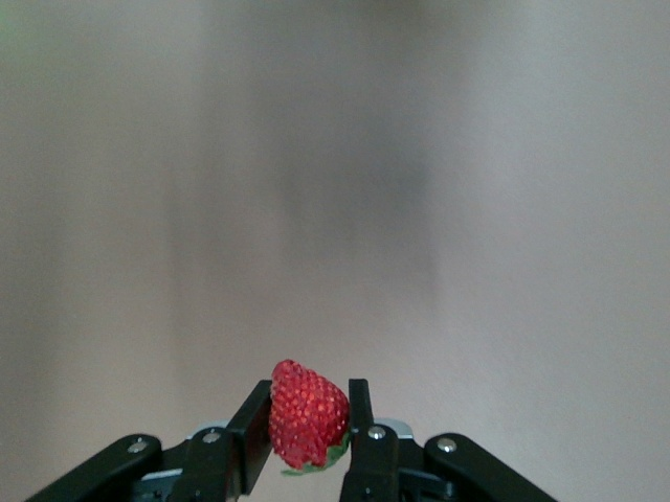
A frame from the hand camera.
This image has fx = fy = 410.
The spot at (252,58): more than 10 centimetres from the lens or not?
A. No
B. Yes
B. Yes

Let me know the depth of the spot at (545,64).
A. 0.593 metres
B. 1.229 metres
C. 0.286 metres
C. 0.286 metres

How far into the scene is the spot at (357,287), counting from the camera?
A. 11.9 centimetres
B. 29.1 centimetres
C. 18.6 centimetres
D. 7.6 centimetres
B. 29.1 centimetres

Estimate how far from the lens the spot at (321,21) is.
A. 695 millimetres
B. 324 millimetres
B. 324 millimetres

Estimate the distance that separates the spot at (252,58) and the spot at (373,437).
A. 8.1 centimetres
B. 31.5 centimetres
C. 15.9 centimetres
B. 31.5 centimetres

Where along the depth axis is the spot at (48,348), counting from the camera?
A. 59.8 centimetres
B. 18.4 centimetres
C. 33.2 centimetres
C. 33.2 centimetres

